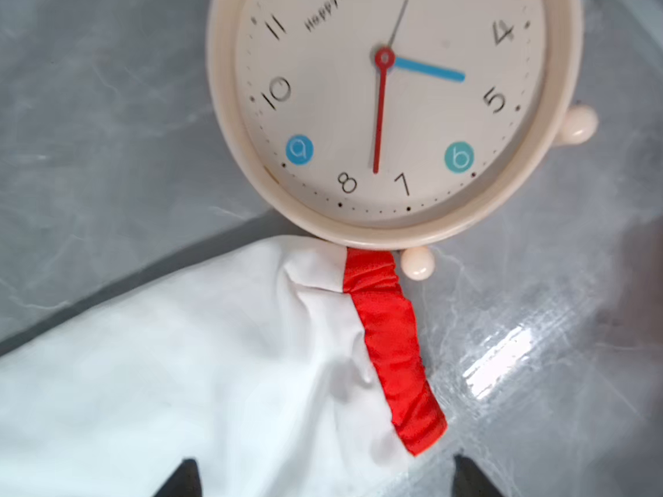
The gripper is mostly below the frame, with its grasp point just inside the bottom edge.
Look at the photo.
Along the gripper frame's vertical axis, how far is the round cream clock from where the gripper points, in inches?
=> up by 3.1
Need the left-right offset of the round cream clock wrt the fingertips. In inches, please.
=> right by 1.1
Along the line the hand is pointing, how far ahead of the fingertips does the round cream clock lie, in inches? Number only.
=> 3.4
